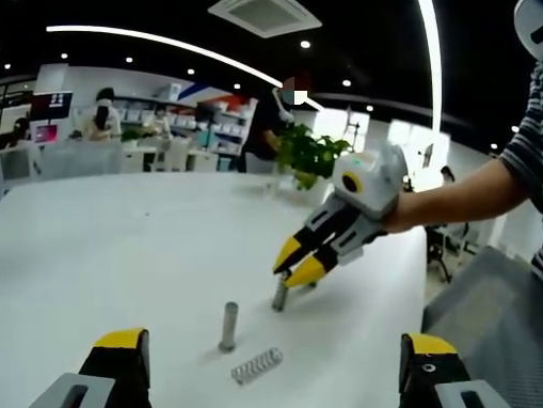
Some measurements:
[request] distance from camera to the bare pin near 227,325? Use centimetres. Use a full sentence.
[reply] The bare pin near 227,325 has a depth from the camera of 17.9cm.
[request] Which is the far one, the held pin near 281,295 or pixel 155,260? Use a full sentence.
[reply] Out of the held pin near 281,295 and pixel 155,260, the one further from the camera is pixel 155,260.
[request] How far is the held pin near 281,295 to the loose spring near 256,366? Use centimetres. Use a full sentence.
[reply] A string stretched from the held pin near 281,295 to the loose spring near 256,366 would measure 10.3cm.
[request] The loose spring near 256,366: more than 10cm from the lens or not? (yes/no)
[reply] Yes.
